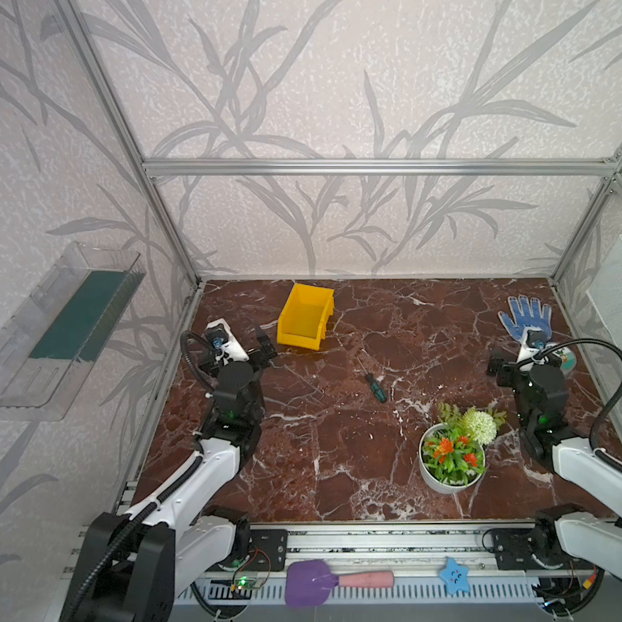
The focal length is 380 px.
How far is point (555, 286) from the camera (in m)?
1.267
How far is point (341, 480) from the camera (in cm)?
84.5
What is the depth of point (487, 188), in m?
1.045
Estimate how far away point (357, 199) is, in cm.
106.4
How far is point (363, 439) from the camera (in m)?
0.904
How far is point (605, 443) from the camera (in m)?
0.894
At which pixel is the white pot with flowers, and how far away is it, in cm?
(451, 452), 68.9 cm
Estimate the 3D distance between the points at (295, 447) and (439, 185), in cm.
76.7
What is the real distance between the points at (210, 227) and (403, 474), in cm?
86.0
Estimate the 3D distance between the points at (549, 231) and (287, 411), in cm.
91.9
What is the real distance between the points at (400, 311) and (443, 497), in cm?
52.6
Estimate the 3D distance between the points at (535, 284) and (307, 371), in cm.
77.6
